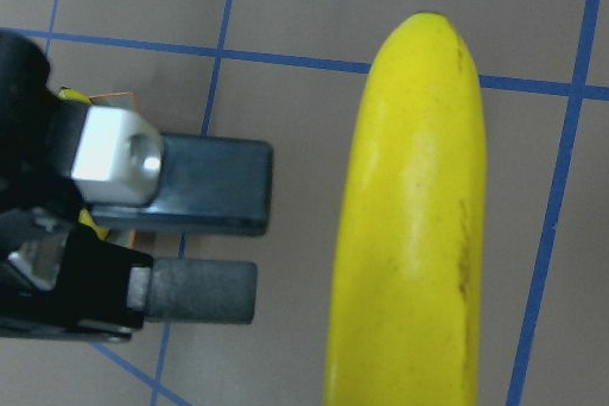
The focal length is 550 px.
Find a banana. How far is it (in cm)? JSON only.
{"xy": [404, 316], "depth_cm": 12.4}
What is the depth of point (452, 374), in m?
0.121
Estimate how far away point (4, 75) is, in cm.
14.4
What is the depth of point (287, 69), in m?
0.579
